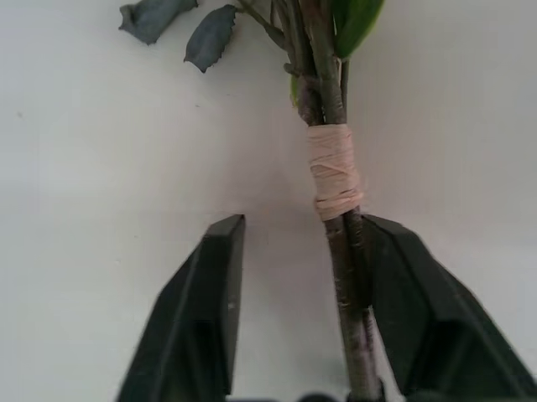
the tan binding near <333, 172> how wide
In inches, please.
Maybe 0.5 in.
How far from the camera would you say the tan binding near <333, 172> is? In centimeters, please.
That's 8.8 cm.
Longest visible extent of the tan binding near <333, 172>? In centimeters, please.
close to 2.4 cm
